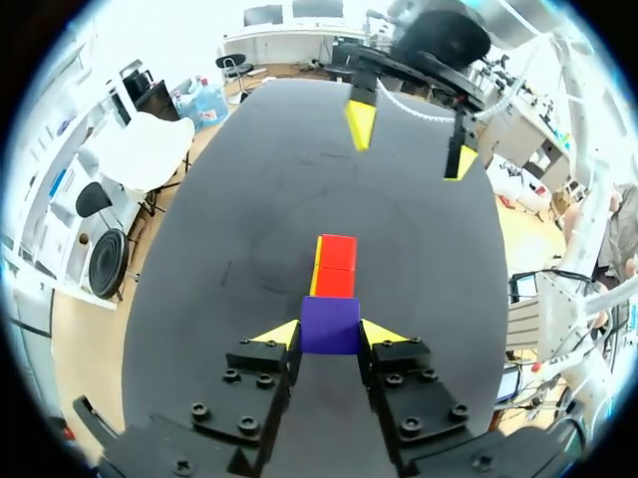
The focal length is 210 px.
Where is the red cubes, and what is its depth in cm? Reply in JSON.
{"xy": [336, 267], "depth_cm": 17.7}
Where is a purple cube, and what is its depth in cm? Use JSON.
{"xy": [330, 322], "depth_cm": 10.5}
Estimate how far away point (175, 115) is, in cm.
115.2
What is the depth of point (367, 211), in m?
0.337
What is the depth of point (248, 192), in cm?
34.1
